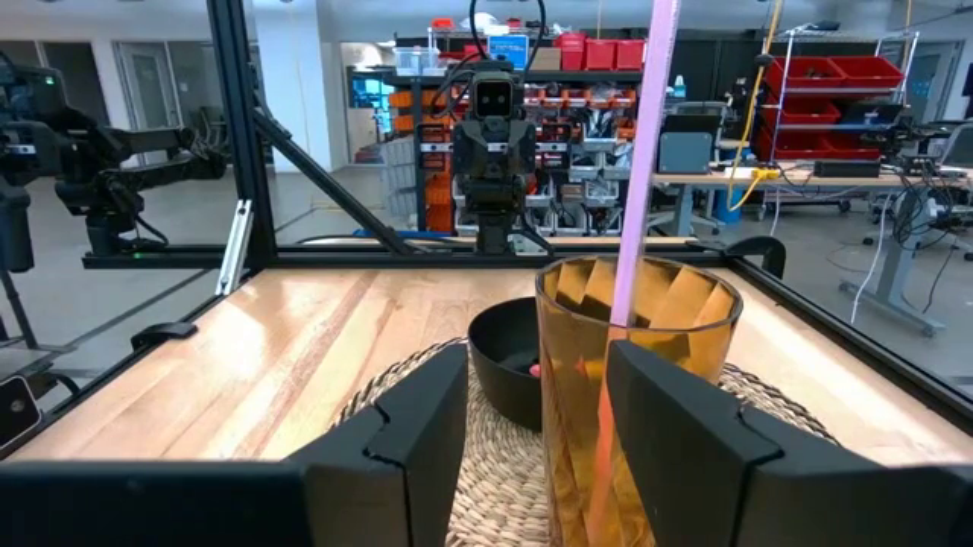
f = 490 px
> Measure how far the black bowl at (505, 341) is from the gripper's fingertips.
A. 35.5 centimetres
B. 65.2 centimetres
A
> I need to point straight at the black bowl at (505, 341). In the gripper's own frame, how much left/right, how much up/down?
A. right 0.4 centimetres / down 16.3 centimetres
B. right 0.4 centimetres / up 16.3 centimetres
A
